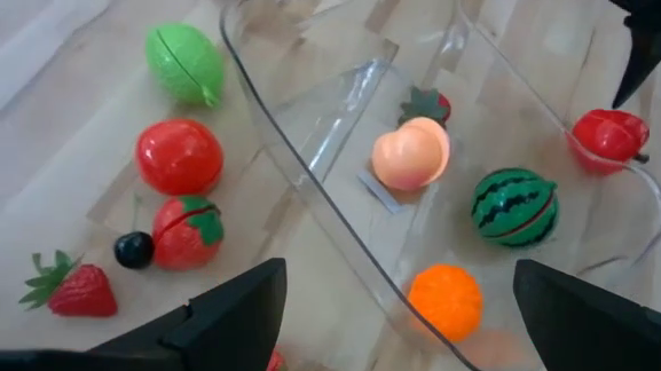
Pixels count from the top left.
The watermelon at <514, 206> is roughly 58 mm across.
The real-world width of the orange at <446, 302> is close to 50 mm.
Along the camera's viewing axis, the orange at <446, 302> is 241 mm out.
The distance from the camera to the watermelon at <514, 206> is 255 mm.
